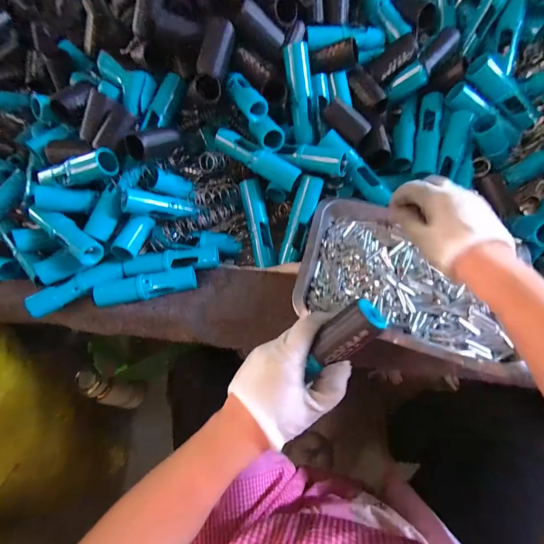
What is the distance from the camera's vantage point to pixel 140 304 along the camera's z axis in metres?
0.391

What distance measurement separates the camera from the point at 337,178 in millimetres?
402

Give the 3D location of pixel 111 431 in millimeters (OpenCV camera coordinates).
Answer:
(-415, 412, 800)

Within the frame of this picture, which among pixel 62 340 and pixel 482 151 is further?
pixel 62 340

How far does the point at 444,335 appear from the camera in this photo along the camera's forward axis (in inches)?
13.13

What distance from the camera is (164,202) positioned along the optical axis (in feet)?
1.306

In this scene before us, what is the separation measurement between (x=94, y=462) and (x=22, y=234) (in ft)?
2.091

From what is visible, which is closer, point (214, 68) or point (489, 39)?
point (214, 68)

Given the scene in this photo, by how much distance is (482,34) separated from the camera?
0.428 meters

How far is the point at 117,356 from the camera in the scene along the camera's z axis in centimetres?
78.7

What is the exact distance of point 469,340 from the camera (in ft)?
1.076

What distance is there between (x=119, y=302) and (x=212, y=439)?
0.686 feet

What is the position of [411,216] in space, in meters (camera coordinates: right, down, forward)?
(0.144, -0.057, 0.317)

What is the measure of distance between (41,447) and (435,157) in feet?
2.895

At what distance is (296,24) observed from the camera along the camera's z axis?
1.300 ft

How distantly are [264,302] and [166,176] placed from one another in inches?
8.00

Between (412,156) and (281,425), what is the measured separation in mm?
379

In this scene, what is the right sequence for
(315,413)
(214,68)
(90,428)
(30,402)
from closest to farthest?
(315,413), (214,68), (30,402), (90,428)

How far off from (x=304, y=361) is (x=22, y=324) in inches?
21.29

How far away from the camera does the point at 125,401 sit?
82.2 centimetres

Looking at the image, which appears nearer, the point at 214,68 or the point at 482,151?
the point at 214,68

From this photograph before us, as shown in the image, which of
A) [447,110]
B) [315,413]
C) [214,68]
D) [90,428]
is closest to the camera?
[315,413]

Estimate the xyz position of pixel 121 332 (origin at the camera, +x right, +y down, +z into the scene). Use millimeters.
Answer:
(-196, 79, 403)
